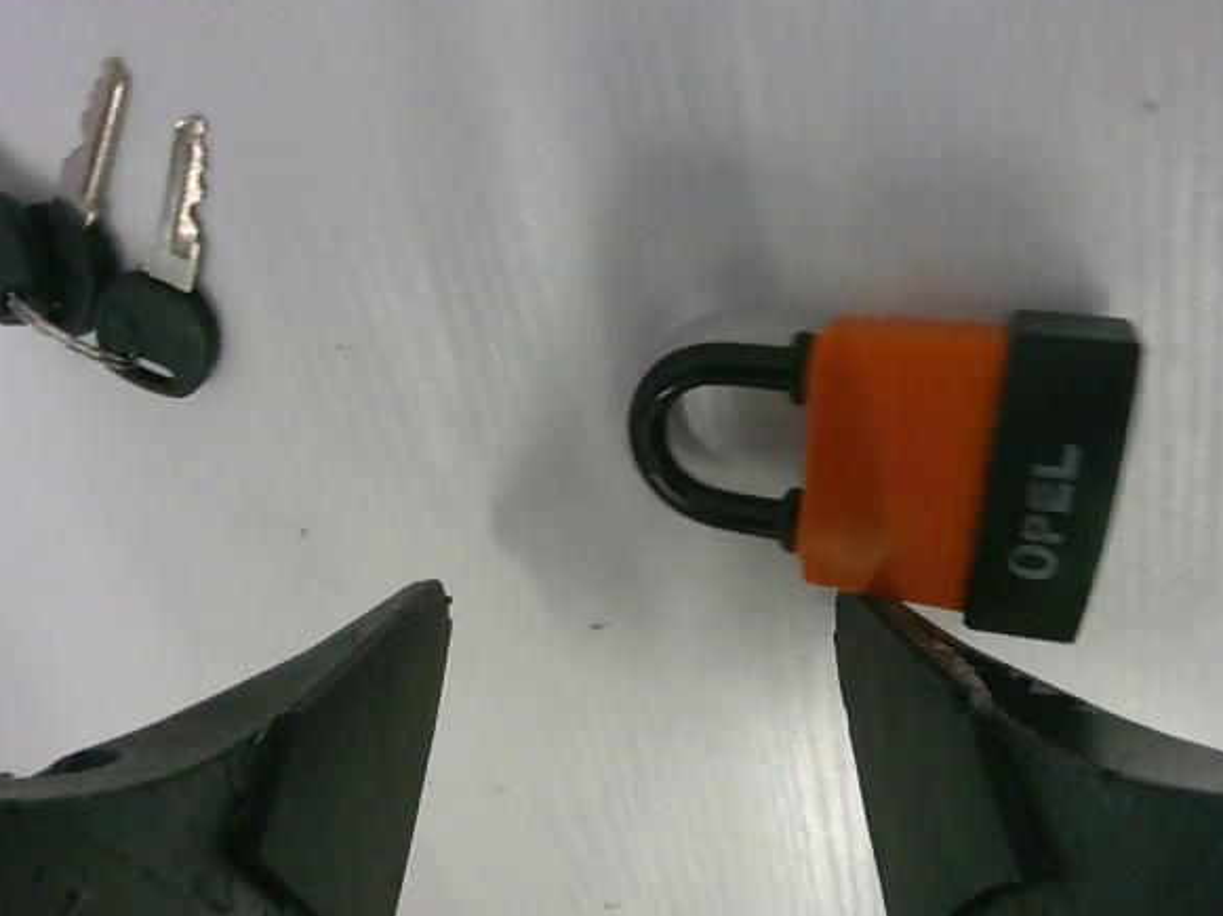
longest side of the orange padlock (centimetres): 7.1
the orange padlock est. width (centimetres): 4.1
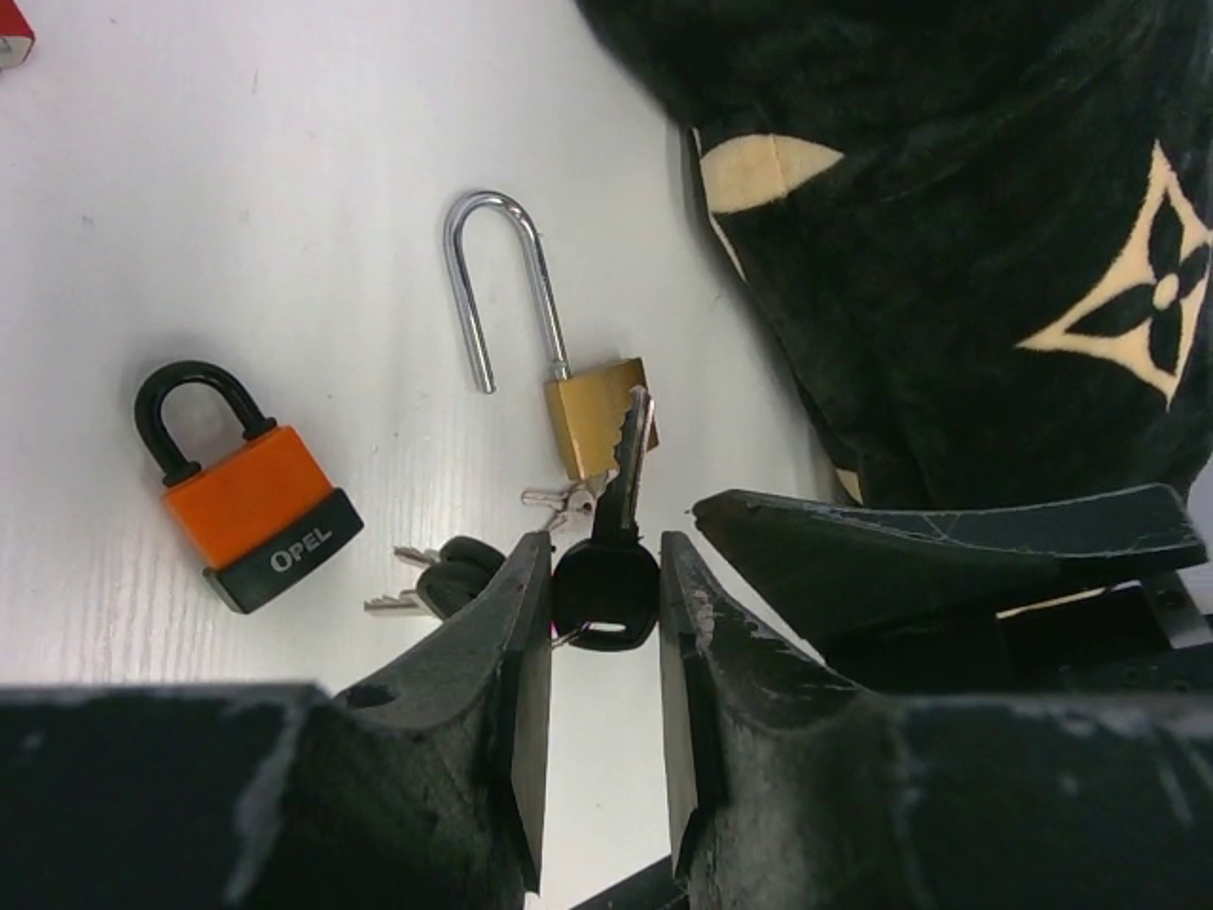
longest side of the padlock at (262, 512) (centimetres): 7.2
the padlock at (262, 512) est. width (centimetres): 4.0
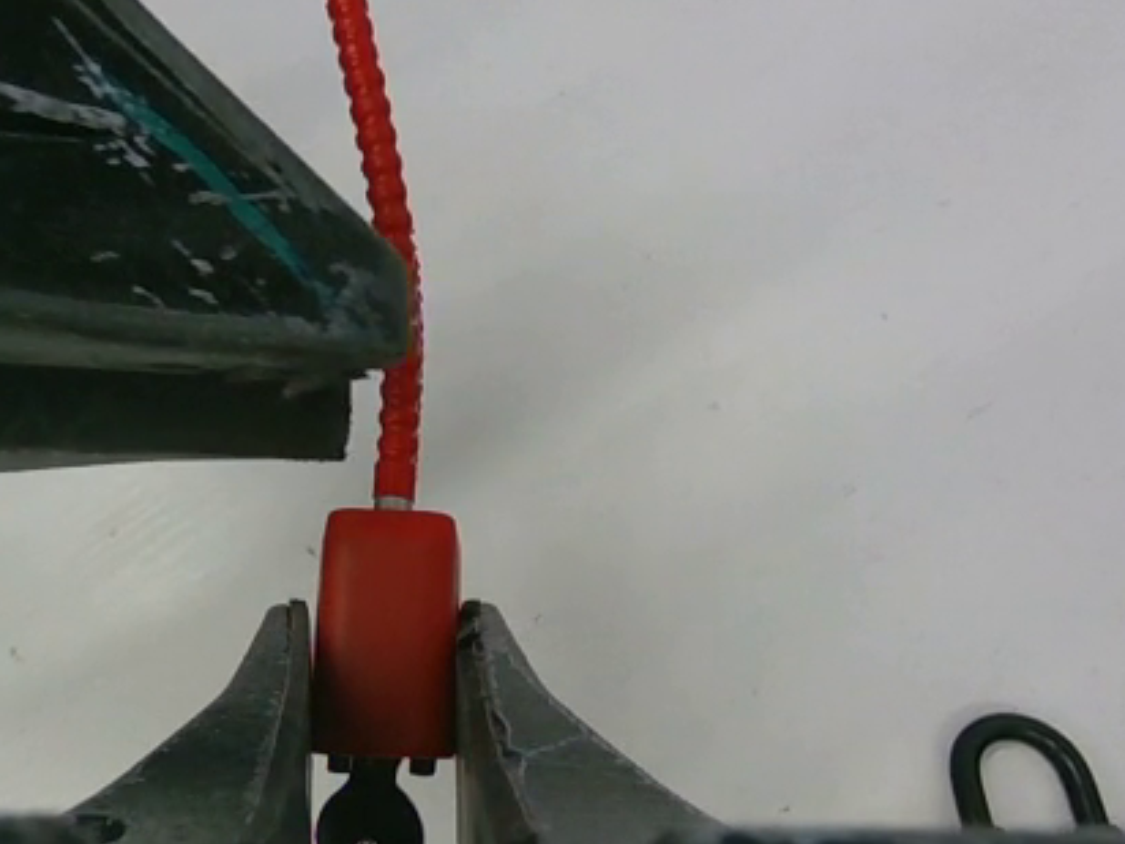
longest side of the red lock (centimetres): 3.0
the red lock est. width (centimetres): 1.6
